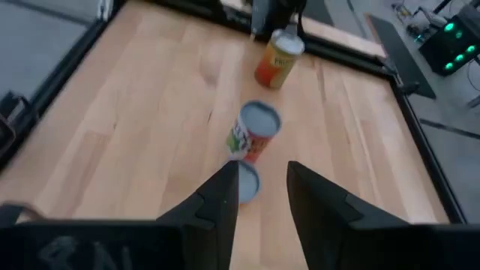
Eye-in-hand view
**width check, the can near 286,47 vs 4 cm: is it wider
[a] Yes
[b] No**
a

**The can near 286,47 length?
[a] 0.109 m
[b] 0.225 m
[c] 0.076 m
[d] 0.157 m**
a

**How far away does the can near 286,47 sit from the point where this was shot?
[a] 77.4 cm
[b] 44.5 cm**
b

